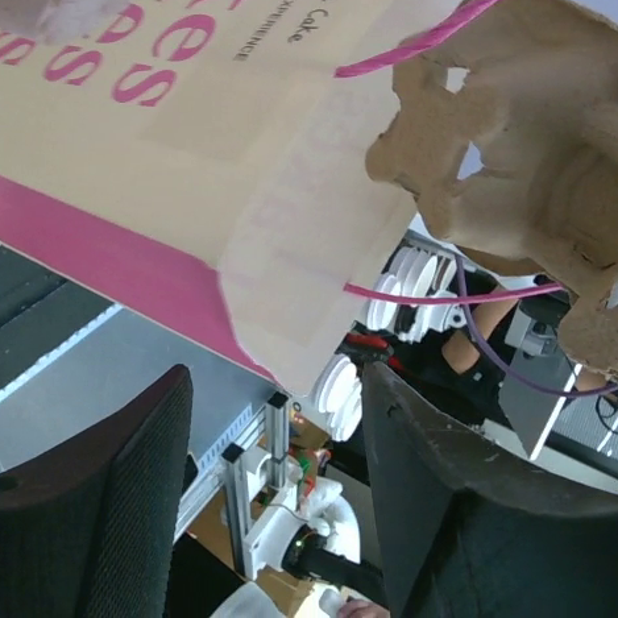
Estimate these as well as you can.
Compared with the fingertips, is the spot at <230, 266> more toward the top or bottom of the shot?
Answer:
top
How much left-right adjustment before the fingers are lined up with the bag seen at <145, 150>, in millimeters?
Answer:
left 43
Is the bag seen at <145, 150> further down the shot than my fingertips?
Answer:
no
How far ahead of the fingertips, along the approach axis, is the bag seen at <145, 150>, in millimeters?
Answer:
75
